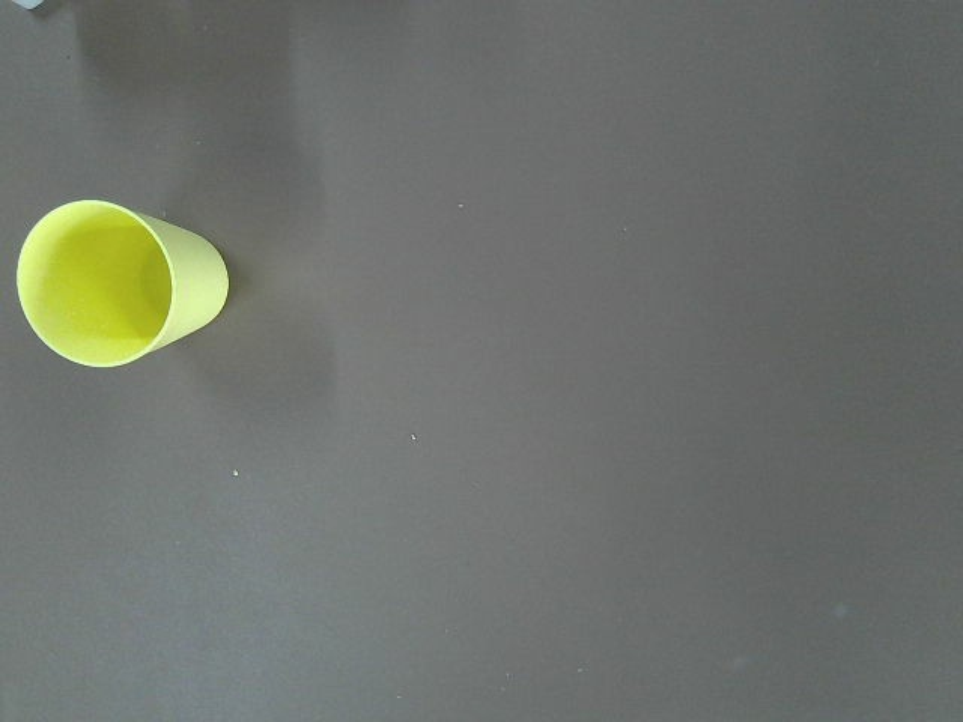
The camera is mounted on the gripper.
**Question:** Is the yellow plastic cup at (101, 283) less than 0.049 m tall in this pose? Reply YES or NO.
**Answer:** NO

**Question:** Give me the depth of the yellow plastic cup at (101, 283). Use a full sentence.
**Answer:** The yellow plastic cup at (101, 283) appears at a camera distance of 0.362 m.

